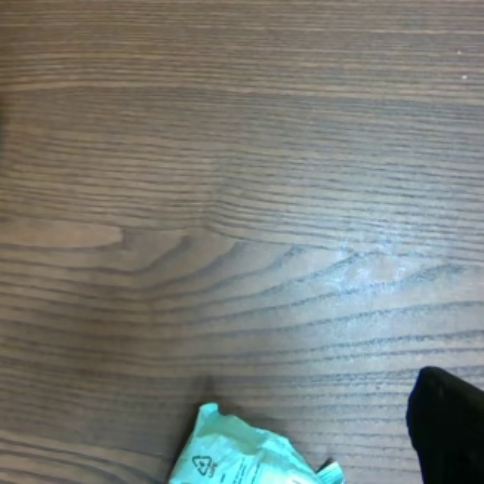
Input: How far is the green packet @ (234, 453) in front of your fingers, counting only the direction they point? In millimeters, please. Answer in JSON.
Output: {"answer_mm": 88}
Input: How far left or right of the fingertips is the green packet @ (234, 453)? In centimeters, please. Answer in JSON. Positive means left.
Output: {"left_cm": -3.0}
